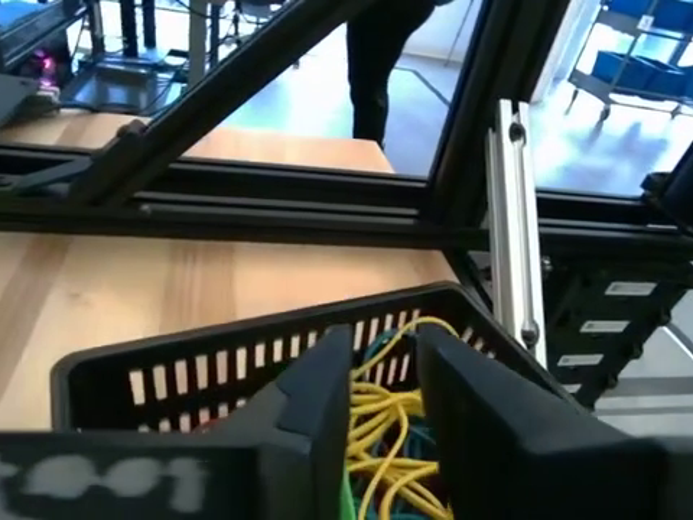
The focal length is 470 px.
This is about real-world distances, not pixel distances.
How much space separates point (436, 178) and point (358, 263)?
76 millimetres

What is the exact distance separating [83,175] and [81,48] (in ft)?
8.389

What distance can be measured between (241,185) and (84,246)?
0.362 feet

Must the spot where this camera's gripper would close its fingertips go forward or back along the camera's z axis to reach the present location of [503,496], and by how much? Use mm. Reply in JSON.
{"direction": "back", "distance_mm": 43}

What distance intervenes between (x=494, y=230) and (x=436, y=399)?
0.628 ft

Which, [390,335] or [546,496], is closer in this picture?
[546,496]

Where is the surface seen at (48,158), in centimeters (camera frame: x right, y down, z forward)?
(-19.2, -6.5, 29.9)

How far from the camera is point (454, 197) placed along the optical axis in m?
0.305

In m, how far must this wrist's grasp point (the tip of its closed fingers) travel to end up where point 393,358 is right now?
0.084

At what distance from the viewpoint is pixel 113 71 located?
2336 mm

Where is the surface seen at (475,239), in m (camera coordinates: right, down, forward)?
(0.088, -0.014, 0.320)

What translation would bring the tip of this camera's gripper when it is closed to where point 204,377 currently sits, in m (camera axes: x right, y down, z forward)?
(-0.060, 0.021, 0.055)

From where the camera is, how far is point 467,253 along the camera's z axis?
0.320 meters

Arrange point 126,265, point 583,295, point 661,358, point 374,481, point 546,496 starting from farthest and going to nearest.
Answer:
point 661,358
point 583,295
point 126,265
point 374,481
point 546,496

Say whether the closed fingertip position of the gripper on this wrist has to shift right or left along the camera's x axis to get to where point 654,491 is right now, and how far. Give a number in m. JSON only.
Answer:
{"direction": "right", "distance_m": 0.016}

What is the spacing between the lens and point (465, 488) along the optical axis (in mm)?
78

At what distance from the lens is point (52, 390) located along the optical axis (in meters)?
0.128

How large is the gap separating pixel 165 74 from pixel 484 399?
2716 mm

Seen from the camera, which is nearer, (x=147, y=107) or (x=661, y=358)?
(x=661, y=358)

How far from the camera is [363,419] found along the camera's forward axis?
0.171 m

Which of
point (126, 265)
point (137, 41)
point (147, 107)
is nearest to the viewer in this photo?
point (126, 265)

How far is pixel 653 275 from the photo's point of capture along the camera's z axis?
14.85 inches

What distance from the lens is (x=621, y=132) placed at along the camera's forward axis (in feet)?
12.297

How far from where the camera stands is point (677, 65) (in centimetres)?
371.3

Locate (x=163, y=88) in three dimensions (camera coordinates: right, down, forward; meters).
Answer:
(-0.895, -0.838, 2.291)

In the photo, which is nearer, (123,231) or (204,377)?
(204,377)

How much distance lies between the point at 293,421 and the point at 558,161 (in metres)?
3.263
